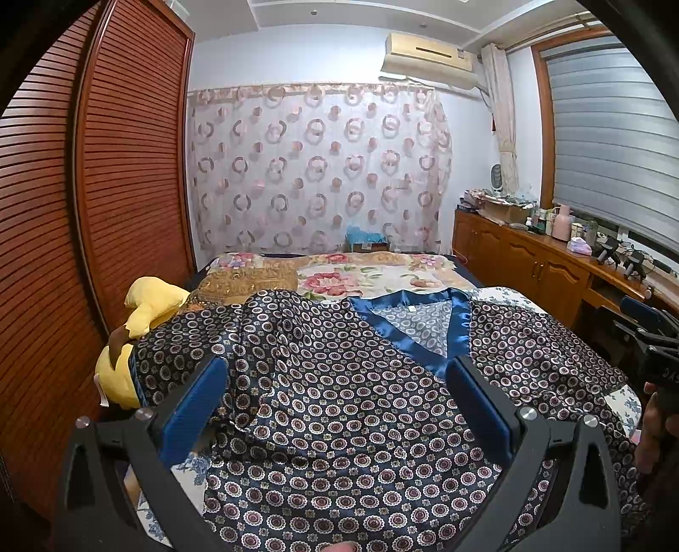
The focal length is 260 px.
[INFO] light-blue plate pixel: not visible
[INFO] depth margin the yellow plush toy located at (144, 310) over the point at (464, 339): 12.5 cm
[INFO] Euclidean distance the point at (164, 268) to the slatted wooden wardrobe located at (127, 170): 47.4 cm
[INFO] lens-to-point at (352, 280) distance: 127.2 cm
